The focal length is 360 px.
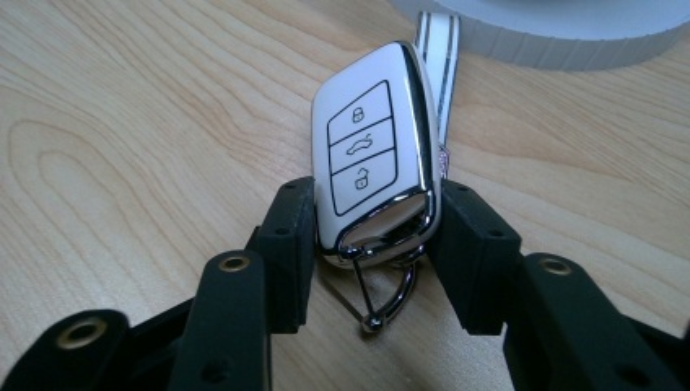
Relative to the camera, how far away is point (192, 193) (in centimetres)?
12.0

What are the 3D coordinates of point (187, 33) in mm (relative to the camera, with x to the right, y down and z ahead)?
(-72, -75, 163)

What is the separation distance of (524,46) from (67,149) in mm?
184

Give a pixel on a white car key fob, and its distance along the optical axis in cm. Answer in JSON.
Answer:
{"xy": [376, 147], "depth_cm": 8.8}

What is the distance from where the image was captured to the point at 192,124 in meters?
0.135

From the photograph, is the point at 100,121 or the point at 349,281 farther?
the point at 100,121

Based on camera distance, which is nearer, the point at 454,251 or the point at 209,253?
the point at 454,251

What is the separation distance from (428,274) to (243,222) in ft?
0.198

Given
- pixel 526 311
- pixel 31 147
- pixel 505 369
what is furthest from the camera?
pixel 31 147

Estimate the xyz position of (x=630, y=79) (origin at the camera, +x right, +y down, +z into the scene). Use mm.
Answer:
(124, -50, 152)

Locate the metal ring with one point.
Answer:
(381, 297)

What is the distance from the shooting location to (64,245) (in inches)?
4.31

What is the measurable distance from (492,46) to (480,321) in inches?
4.94

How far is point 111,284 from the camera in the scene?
0.340 ft

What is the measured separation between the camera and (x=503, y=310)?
7.2 centimetres

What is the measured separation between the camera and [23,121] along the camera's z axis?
13.4 cm

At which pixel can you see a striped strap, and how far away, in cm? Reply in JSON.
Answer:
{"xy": [438, 49], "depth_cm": 12.8}

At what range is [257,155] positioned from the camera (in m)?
0.128

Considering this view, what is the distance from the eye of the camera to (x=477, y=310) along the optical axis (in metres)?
0.073

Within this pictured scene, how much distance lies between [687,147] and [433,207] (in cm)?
12.3
